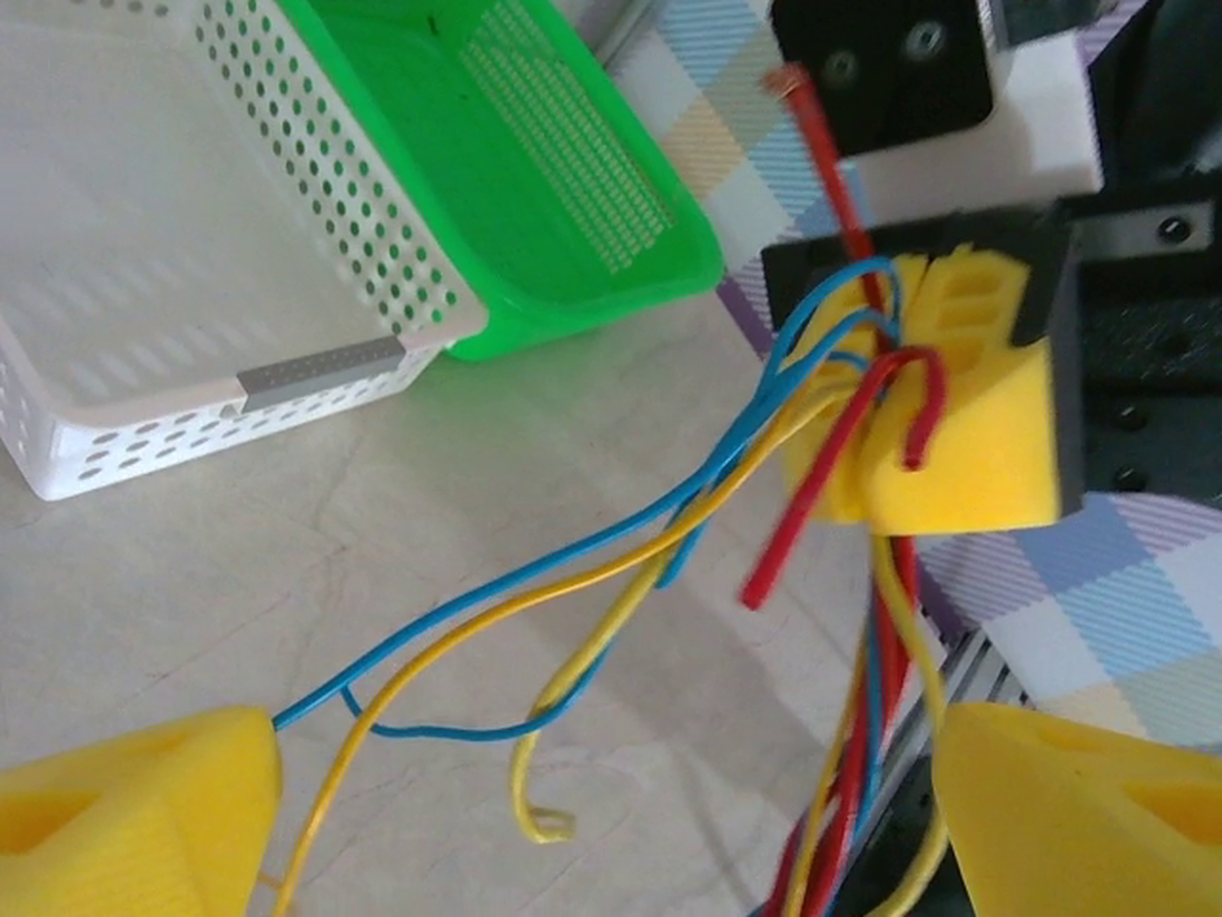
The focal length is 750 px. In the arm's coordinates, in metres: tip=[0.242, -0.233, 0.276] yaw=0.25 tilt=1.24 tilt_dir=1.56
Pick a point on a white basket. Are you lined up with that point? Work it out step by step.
White basket: at (226, 277)
Where the gripper would land, going straight down: below the image
Error right in the image ≈ -0.071 m
Error up in the image ≈ 0.301 m
Image right, in the arm's axes = (cos(yaw), sin(yaw)) = (cos(0.25), sin(0.25)) = (0.969, 0.247)
Image up, in the arm's axes = (-sin(yaw), cos(yaw)) = (-0.247, 0.969)
Move = error right × image right + error up × image up = -0.071 × (0.969, 0.247) + 0.301 × (-0.247, 0.969) = (-0.143, 0.274) m
New position = tip + move = (0.242, -0.233) + (-0.143, 0.274) = (0.099, 0.041) m
Distance to move = √((-0.143)² + 0.274²) = 0.309 m
Lined up (within 0.02 m)? 0.309 ≥ 0.02, so no
